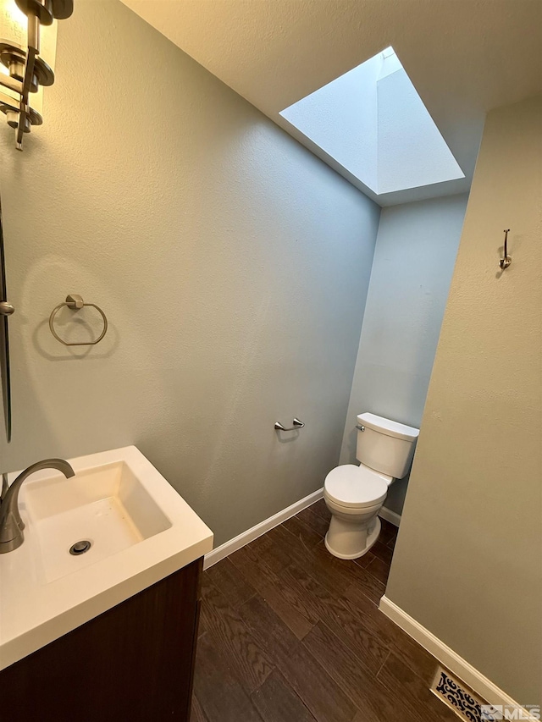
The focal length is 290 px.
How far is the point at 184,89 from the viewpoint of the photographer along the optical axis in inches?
43.8

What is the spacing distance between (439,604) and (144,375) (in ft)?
5.58

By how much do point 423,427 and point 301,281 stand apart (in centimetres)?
101

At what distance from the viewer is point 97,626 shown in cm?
63

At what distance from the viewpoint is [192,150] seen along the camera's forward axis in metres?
1.17

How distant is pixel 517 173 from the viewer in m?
1.11

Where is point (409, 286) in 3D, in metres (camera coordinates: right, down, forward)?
(0.98, -0.53, 2.07)

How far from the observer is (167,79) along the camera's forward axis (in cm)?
107

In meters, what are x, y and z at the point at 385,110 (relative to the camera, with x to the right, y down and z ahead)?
(0.67, -1.47, 1.72)

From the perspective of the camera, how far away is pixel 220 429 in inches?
60.7

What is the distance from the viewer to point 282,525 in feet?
6.81

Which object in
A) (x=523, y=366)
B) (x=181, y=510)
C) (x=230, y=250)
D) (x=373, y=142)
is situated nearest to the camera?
(x=181, y=510)

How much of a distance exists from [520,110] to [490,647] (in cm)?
214

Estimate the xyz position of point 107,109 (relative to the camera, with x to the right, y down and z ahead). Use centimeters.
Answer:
(-54, -83, 96)

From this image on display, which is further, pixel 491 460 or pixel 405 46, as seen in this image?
pixel 491 460

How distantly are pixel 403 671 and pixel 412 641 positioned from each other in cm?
17

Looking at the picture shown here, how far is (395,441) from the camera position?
1.99 meters

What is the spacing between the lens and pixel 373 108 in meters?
1.72

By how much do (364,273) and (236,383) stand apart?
4.39ft

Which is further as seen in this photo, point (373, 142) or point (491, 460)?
point (373, 142)

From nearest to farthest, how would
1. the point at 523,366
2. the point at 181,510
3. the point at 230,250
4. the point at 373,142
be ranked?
the point at 181,510, the point at 523,366, the point at 230,250, the point at 373,142

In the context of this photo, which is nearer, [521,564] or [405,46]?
[405,46]

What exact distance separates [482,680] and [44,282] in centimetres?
229
